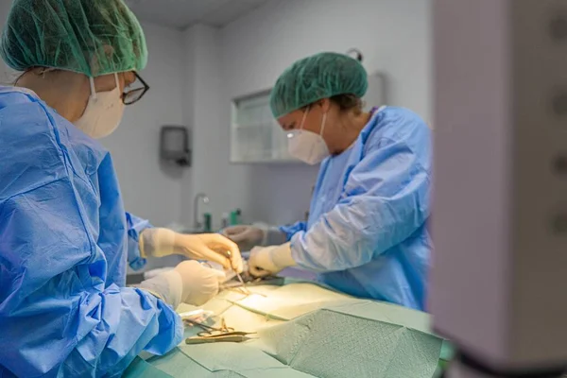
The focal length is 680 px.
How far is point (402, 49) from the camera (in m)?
2.529
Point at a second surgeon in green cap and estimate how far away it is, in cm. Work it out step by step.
Position in the image: (352, 187)
Edges: (325, 53), (374, 299)
Size in pixels = √((374 - 325)² + (299 - 53)²) = 251 px
Actual size ≈ 63.2 cm
Depth = focal length × actual size / size in pixels = 680 × 63.2 / 251 = 171.2 cm
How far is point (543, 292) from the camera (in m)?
0.746
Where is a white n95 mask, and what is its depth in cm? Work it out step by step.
Position in the image: (102, 111)
Edges: (90, 136), (117, 74)
Size in pixels = √((117 - 90)² + (136 - 74)²) = 68 px
Actual size ≈ 14.6 cm
Depth = focal length × actual size / size in pixels = 680 × 14.6 / 68 = 146.0 cm
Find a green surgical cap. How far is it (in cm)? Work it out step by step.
Position in the image: (317, 81)
Edges: (271, 96), (363, 67)
Size in pixels = √((363 - 271)² + (96 - 67)²) = 96 px
Actual size ≈ 27.6 cm
Depth = focal length × actual size / size in pixels = 680 × 27.6 / 96 = 195.5 cm
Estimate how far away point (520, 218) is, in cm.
74.1
